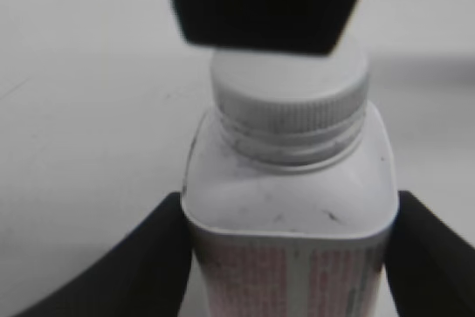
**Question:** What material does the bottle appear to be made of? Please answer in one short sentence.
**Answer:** The bottle appears to be made of plastic.

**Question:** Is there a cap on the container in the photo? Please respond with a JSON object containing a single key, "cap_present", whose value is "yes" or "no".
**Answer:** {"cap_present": "yes"}

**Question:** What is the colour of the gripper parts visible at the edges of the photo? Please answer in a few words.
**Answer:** Black or very dark grey

**Question:** Camera distance of the bottle @ (288,275) in centimeters? Just the number.
**Answer:** 10.4

